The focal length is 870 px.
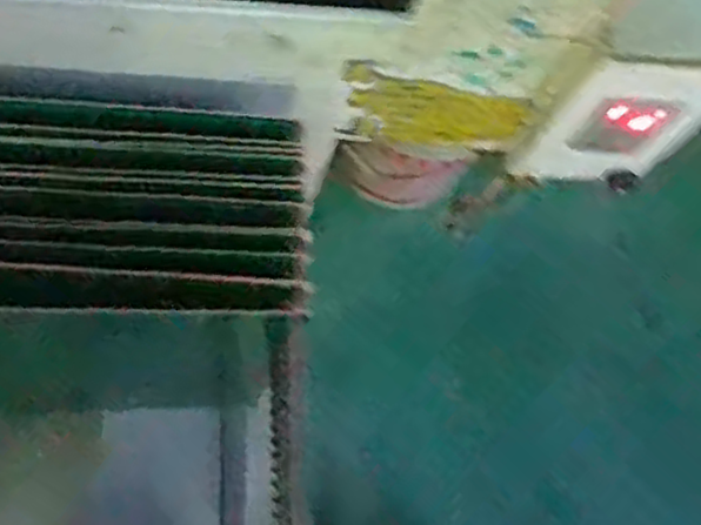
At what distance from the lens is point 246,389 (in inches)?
39.78

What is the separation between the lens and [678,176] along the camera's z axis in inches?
75.01

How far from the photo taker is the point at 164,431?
0.999 meters

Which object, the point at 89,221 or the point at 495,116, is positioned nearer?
the point at 89,221

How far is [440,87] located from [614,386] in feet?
3.342

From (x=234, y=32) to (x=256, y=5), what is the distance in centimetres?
3.2

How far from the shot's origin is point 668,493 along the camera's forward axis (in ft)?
4.513

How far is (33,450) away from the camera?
97.3 centimetres

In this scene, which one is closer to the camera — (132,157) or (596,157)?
(132,157)

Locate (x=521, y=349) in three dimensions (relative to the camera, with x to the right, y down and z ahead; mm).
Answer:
(316, 160, 1768)

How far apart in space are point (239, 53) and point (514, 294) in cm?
120.3

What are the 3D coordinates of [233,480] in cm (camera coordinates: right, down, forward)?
(-13.7, 24.4, 100.1)

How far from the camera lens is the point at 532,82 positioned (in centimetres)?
73.1

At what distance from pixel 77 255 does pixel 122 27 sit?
0.186 m

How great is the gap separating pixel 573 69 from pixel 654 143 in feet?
0.433

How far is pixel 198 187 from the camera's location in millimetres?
675

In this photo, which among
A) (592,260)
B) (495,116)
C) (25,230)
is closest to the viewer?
(25,230)

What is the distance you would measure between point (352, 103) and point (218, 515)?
0.504 metres

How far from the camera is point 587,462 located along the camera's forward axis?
5.046ft

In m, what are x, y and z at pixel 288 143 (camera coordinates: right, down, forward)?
(-0.052, -0.097, 0.699)

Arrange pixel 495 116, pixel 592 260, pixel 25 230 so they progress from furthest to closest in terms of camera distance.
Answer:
pixel 592 260 → pixel 495 116 → pixel 25 230

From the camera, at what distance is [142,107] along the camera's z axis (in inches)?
26.85

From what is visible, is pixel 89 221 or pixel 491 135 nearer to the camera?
pixel 89 221
